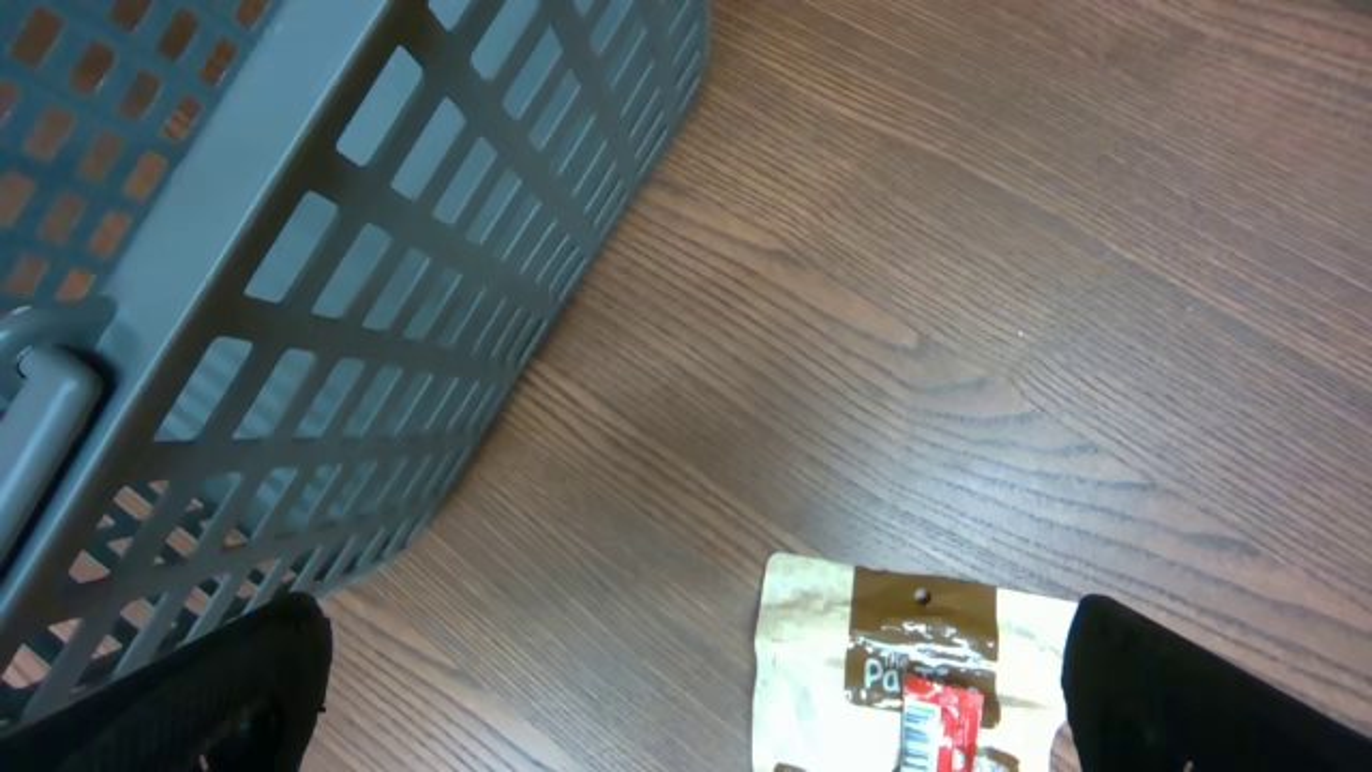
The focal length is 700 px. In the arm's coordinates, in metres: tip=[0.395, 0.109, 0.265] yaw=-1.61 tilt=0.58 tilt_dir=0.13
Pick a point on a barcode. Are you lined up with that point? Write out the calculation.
Barcode: pixel (922, 717)
Going straight down, the gripper lands at: (743, 512)
Gap right in the picture ~ 0.083 m
Gap up in the picture ~ -0.088 m
Picture right, in the arm's axes = (cos(yaw), sin(yaw)) = (cos(-1.61), sin(-1.61)) = (-0.039, -0.999)
Picture up, in the arm's axes = (-sin(yaw), cos(yaw)) = (0.999, -0.039)
Move = gap right * picture right + gap up * picture up = 0.083 * (-0.039, -0.999) + (-0.088) * (0.999, -0.039) = (-0.091, -0.079) m
Target = tip + move = (0.395, 0.109) + (-0.091, -0.079) = (0.304, 0.030) m
Length of the move = sqrt((-0.091)**2 + (-0.079)**2) = 0.121 m
Lined up (within 0.02 m)? 0.121 >= 0.02, so no
